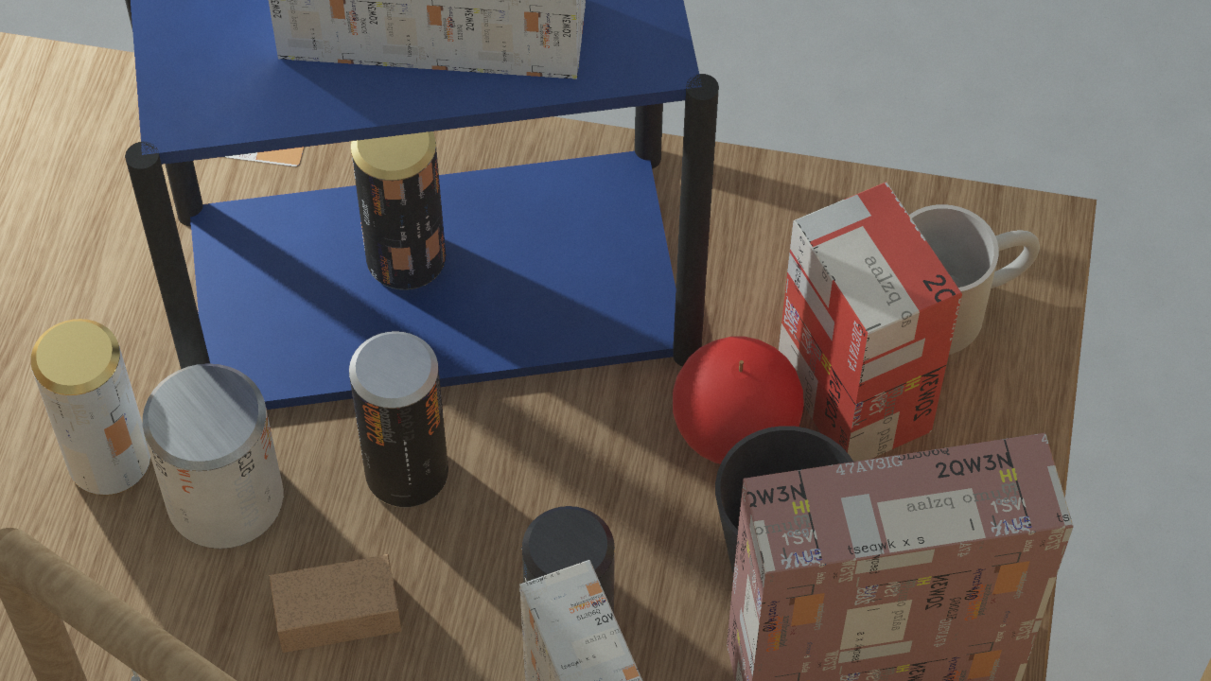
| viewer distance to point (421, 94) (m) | 1.45 |
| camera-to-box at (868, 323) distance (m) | 1.52 |
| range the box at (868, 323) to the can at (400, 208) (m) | 0.31 |
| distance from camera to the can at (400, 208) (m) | 1.63 |
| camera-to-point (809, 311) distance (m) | 1.60 |
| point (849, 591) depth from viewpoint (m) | 1.42 |
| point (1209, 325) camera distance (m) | 2.74 |
